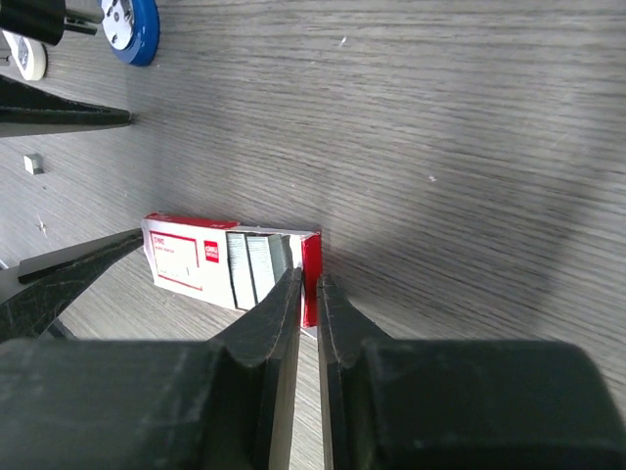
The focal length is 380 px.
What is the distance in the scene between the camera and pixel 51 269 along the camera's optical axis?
0.158 meters

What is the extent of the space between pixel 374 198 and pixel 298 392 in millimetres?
103

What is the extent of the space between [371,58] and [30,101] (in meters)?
0.136

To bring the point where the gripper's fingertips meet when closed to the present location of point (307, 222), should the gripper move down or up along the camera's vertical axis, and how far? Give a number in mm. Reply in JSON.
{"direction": "up", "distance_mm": 23}

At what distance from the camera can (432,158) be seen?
11.5cm

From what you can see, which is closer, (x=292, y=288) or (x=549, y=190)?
(x=549, y=190)

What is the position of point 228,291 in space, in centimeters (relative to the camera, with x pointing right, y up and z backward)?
(-3.9, -2.5, -17.2)

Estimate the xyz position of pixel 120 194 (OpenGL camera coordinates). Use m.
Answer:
(-0.121, 0.025, -0.238)

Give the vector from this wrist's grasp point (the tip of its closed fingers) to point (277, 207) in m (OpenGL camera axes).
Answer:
(-0.013, 0.029, -0.010)

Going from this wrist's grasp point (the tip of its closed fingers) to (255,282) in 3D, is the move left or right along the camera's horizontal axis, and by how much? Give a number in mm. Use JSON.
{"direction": "left", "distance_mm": 22}

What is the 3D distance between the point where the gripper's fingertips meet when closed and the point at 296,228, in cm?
2.2

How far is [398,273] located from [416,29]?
0.248 ft

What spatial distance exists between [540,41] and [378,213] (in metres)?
0.065

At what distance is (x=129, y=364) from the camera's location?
0.032m

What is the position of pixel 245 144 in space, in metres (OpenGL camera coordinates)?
(-0.029, 0.038, -0.161)

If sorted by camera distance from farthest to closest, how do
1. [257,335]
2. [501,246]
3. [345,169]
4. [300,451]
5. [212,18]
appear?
1. [300,451]
2. [212,18]
3. [345,169]
4. [501,246]
5. [257,335]

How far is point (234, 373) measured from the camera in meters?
0.042

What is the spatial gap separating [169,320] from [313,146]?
0.160 meters

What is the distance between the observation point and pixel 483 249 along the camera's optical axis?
11.3 cm

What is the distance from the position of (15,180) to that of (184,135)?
0.906 feet

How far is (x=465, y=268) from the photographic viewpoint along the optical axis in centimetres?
11.7

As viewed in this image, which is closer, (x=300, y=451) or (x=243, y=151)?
(x=243, y=151)

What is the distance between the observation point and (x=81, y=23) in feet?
0.540

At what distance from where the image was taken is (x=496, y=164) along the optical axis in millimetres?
105

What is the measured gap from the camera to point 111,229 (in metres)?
0.258

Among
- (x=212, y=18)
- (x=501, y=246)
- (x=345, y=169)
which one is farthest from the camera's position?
(x=212, y=18)
